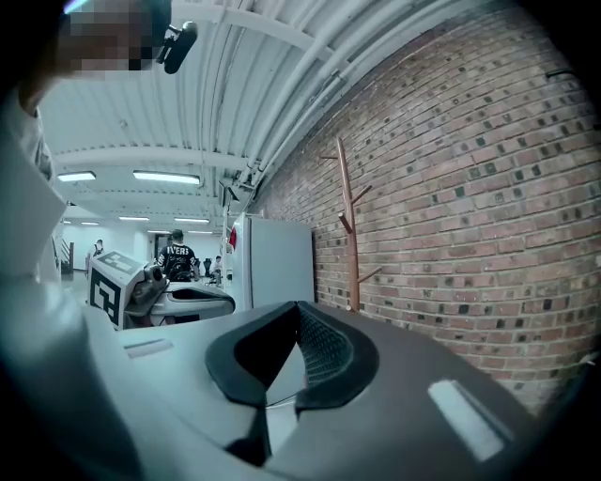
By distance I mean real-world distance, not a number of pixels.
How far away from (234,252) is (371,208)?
0.97 metres

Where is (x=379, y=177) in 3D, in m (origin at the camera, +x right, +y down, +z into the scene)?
(0.445, -0.339, 0.695)

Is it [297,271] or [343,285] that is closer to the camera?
[343,285]

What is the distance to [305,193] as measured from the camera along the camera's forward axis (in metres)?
1.36

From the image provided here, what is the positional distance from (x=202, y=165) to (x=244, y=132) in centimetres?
94.4

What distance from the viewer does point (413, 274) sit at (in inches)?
21.32

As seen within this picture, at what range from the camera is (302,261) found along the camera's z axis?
3.470 feet

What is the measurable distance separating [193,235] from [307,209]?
3.95m

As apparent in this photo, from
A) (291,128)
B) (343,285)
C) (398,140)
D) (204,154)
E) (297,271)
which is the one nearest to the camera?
(398,140)

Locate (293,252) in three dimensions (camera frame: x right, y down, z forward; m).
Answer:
(-0.050, 0.107, 1.024)

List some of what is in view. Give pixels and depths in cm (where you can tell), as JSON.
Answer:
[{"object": "coat rack", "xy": [348, 226], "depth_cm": 45.7}, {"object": "person", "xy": [177, 254]}]

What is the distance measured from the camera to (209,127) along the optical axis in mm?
1457

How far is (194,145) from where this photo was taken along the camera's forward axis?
1.74m

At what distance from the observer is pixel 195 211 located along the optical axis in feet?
12.06

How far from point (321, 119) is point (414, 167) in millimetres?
1085

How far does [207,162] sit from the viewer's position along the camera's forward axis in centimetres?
197.9

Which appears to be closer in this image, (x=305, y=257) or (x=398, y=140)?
(x=398, y=140)

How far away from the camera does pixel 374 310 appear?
0.70 metres
